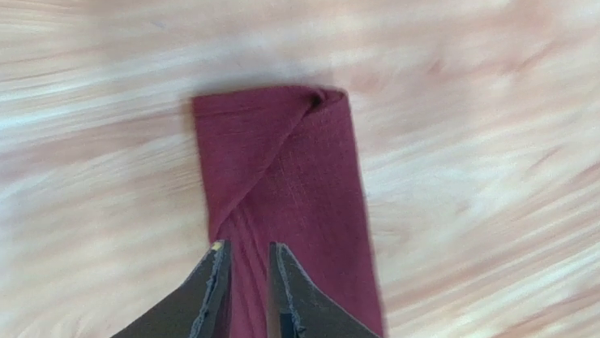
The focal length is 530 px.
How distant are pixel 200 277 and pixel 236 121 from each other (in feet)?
0.539

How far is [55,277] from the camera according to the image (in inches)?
9.44

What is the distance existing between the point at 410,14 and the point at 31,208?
0.742 ft

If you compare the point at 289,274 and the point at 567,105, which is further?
the point at 567,105

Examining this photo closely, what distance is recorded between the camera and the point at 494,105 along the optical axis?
13.58 inches

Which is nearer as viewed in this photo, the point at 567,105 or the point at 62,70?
the point at 62,70

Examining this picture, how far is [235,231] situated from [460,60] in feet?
0.559

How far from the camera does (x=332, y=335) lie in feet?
0.274

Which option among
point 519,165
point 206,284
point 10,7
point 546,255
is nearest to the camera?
point 206,284

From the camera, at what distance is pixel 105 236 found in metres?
0.248

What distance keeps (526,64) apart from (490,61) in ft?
0.100

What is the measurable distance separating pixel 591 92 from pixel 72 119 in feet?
1.113

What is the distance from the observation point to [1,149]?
0.222 m

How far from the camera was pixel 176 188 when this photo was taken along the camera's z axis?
0.854ft

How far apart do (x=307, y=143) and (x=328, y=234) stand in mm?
54

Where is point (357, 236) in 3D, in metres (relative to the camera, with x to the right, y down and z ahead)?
(0.032, 0.039, 0.310)

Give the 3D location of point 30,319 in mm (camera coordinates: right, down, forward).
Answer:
(-129, 72, 237)

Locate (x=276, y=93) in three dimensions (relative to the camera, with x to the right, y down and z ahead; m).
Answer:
(-0.013, -0.039, 0.276)

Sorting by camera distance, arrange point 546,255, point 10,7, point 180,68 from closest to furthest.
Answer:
point 10,7 < point 180,68 < point 546,255

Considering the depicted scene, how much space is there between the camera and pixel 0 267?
8.99 inches

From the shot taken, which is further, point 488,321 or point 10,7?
point 488,321

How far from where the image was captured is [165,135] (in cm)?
25.4

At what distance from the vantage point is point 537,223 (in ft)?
1.242
